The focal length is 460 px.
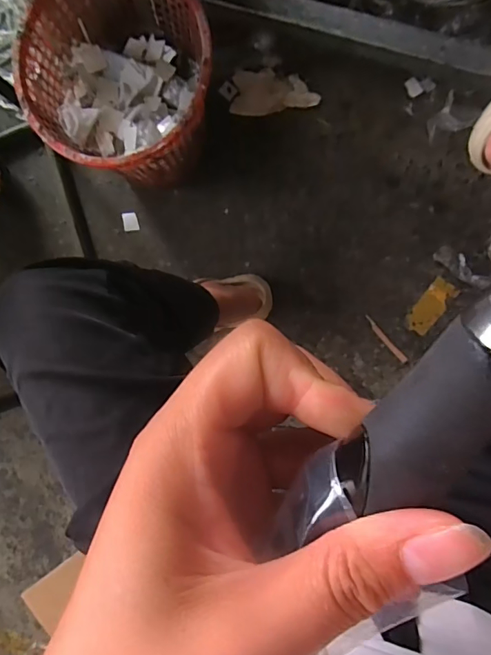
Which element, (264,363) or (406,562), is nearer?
(406,562)

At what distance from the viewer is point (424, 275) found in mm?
890

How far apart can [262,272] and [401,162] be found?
0.318 metres

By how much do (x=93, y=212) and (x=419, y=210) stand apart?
0.632 metres

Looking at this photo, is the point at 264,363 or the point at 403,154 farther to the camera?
the point at 403,154

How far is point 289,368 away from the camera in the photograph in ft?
0.387

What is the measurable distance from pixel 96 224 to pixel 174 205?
0.164 m

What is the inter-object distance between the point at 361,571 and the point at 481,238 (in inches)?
35.71

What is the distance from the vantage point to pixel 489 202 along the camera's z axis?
87.6 cm

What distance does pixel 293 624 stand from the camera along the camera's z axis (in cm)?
9.3

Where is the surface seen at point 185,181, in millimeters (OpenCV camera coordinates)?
(-120, -285, 932)

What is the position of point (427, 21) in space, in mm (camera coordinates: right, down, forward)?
(299, -502, 832)

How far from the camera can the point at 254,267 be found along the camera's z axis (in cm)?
93.5

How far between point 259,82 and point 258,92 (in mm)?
18

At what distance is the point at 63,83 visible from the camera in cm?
76.2

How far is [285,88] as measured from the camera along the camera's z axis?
2.925 ft

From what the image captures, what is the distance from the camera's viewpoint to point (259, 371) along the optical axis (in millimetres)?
117

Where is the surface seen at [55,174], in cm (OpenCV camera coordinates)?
(-38.5, -30.5, 93.4)

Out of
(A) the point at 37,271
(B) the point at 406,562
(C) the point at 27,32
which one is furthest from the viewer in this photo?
(C) the point at 27,32

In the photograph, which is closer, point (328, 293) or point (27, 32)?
point (27, 32)

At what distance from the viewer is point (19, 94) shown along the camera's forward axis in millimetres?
684

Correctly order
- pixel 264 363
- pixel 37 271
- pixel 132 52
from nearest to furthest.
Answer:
1. pixel 264 363
2. pixel 37 271
3. pixel 132 52
